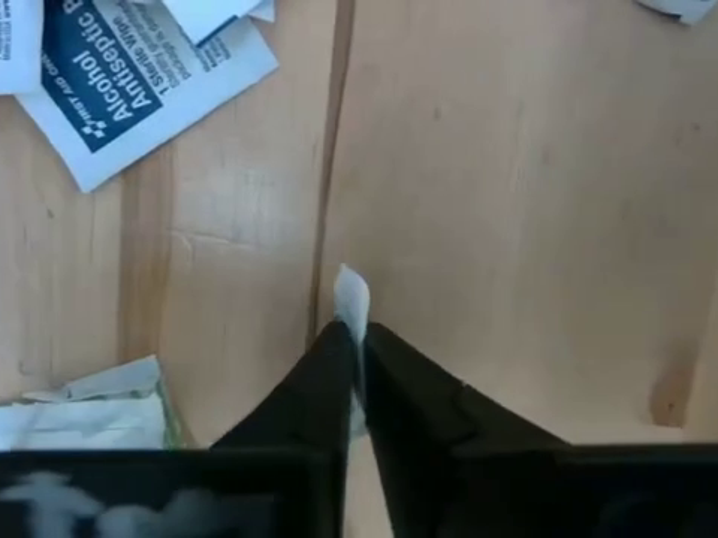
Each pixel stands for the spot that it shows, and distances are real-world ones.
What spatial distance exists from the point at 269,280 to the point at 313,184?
0.023 metres

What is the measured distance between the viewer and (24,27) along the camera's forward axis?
0.088m

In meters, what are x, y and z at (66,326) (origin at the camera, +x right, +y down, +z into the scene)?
(-0.067, 0.013, 0.106)

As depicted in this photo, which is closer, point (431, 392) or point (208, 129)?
point (431, 392)

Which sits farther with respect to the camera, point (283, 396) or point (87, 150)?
point (87, 150)

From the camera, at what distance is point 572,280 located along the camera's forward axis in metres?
0.110

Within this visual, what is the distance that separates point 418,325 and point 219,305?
0.045 meters

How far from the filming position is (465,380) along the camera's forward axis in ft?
0.370

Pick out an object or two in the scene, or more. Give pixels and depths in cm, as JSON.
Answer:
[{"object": "green-printed sachet", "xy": [53, 422], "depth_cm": 10.7}]

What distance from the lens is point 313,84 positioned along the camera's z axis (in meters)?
0.101

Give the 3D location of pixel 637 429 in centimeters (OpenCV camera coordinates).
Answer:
(6.3, 3.7, 11.7)

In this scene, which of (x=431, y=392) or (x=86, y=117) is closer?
(x=431, y=392)

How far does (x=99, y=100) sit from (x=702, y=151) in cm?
12.6

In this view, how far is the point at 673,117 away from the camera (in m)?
0.105

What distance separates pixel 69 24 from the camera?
9.3 cm

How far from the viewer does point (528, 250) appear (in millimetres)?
109

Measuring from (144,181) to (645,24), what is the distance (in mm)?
108

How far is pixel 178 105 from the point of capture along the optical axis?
9.9 centimetres
